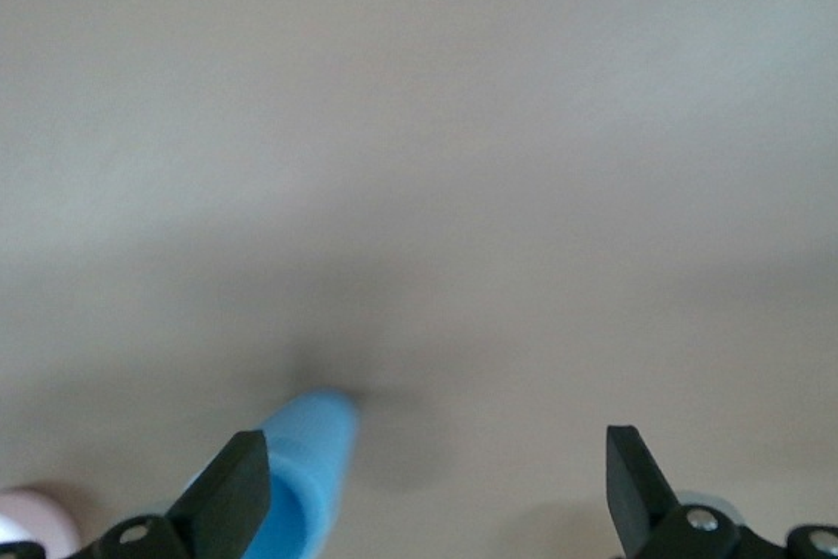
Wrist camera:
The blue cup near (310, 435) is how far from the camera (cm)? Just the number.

37.2

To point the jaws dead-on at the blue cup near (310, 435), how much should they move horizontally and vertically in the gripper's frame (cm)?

left 9.6, then down 9.8

